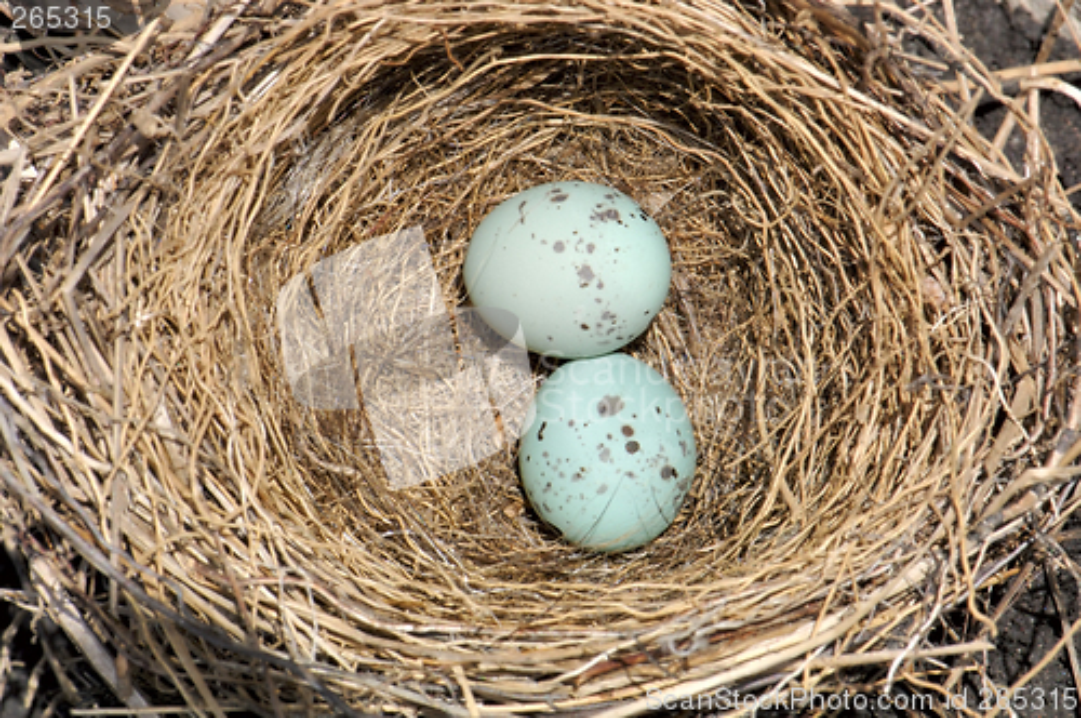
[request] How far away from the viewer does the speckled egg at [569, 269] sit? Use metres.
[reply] About 0.130 m.
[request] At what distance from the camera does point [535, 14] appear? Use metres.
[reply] About 0.130 m.
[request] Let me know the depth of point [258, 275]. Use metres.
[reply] About 0.135 m.
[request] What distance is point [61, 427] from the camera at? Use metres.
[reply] About 0.121 m.
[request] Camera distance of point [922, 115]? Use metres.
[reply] About 0.129 m.
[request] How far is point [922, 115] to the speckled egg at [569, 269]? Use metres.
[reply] About 0.048 m.
